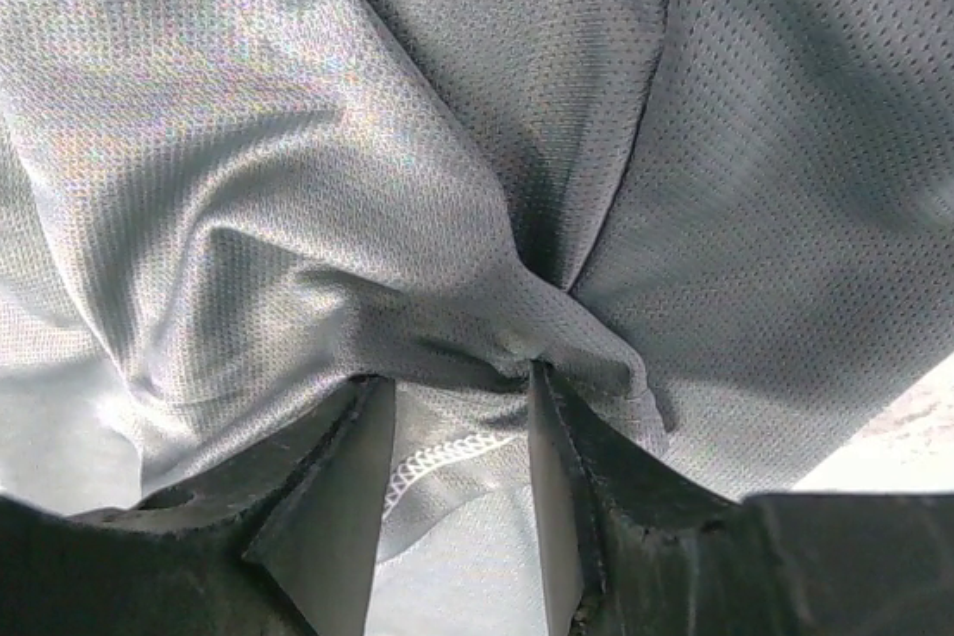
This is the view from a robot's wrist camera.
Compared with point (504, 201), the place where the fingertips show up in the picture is lower.
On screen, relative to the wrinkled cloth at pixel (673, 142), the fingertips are lower.
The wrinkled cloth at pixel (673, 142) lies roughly 6.8 cm from the fingertips.
